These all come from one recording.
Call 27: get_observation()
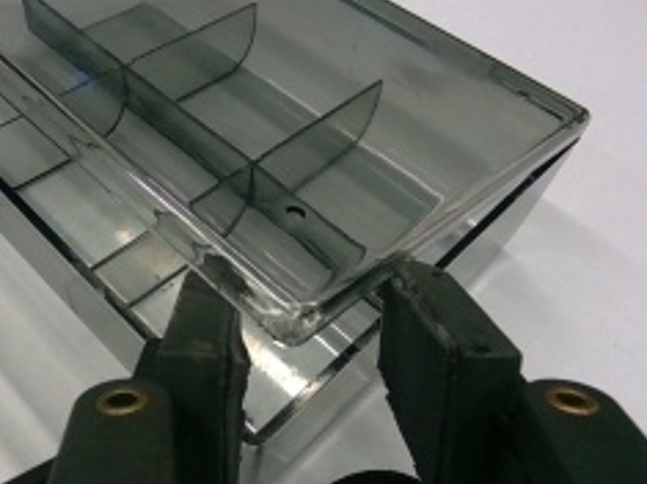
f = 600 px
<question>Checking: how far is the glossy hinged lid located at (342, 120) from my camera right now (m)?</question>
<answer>About 0.196 meters</answer>
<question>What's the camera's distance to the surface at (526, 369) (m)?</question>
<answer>About 0.170 meters</answer>
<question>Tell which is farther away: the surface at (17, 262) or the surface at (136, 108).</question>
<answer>The surface at (136, 108)</answer>
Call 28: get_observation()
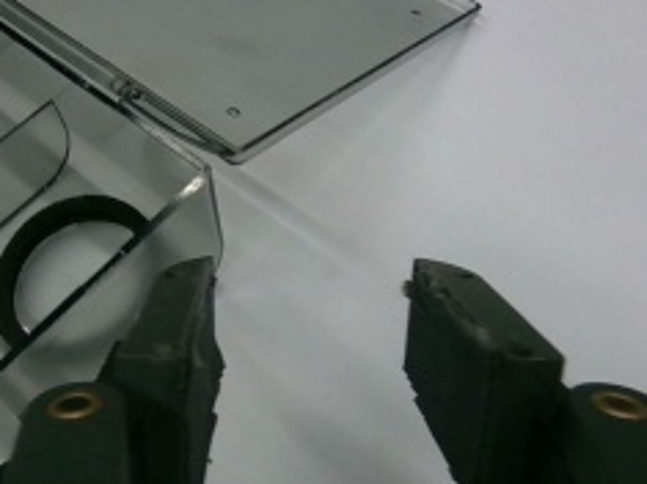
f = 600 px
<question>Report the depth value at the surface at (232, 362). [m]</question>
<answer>About 0.149 meters</answer>
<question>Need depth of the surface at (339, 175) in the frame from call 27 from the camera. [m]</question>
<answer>About 0.206 meters</answer>
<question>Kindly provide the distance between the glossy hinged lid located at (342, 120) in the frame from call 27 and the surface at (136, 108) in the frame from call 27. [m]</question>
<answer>About 0.068 meters</answer>
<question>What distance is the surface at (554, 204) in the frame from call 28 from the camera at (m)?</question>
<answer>About 0.176 meters</answer>
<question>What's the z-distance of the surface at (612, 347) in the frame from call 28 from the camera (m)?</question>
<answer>About 0.155 meters</answer>
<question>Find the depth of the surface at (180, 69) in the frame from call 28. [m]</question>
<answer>About 0.198 meters</answer>
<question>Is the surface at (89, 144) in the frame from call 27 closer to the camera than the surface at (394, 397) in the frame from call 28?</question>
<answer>Yes</answer>
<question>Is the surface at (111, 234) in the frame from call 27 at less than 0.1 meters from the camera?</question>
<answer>No</answer>
